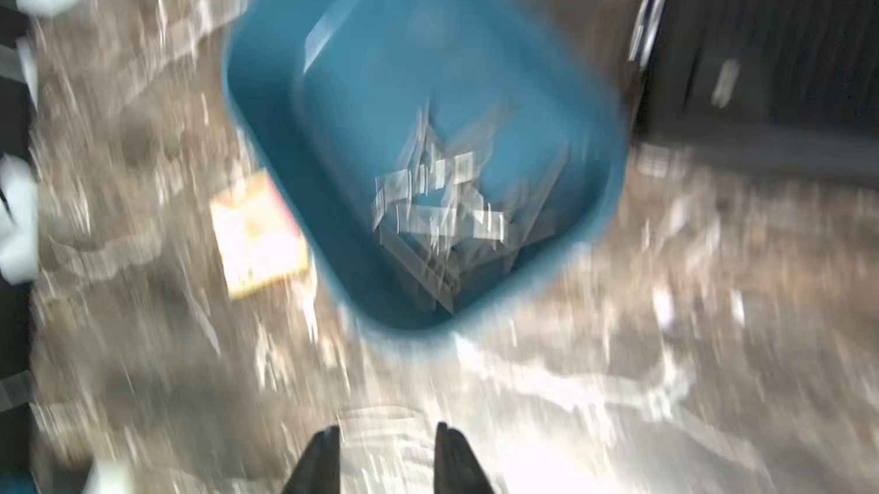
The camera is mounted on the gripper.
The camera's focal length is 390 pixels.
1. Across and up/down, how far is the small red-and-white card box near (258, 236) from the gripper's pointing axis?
10.3 centimeters to the left, 6.6 centimeters down
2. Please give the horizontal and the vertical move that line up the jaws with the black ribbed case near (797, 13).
14.7 centimeters to the right, 8.7 centimeters up
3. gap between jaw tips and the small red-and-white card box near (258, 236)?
24.9 centimeters
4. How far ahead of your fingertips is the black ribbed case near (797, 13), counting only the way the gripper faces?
9.5 centimeters
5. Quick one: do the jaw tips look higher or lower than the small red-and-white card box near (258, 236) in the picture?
lower
